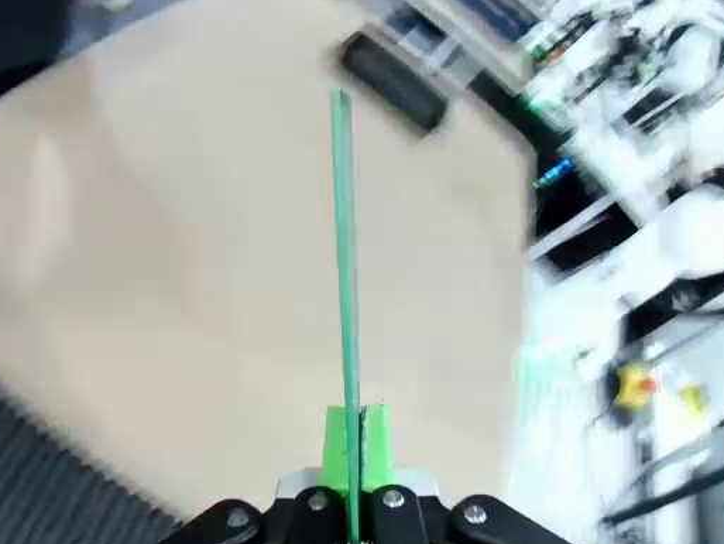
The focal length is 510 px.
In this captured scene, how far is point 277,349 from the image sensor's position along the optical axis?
39.2cm

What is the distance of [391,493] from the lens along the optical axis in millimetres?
107

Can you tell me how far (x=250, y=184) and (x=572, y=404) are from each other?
27.95 inches

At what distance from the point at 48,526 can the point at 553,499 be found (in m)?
0.72

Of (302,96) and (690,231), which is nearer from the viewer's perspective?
(302,96)

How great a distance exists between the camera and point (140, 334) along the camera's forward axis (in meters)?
0.33

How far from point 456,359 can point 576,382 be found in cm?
49.5

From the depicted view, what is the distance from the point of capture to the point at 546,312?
901 millimetres

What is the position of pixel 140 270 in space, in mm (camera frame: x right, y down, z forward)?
(-163, -2, 354)

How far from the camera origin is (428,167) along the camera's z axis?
26.94 inches

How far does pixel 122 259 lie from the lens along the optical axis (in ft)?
1.15

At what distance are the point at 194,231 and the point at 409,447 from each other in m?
0.26

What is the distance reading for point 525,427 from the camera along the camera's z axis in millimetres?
767

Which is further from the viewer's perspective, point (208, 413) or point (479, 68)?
point (479, 68)

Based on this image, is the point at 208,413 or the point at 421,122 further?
the point at 421,122

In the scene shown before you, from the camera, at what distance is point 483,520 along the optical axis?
9.6cm

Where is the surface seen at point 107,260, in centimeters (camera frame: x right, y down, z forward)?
(-18.5, -1.0, 34.3)
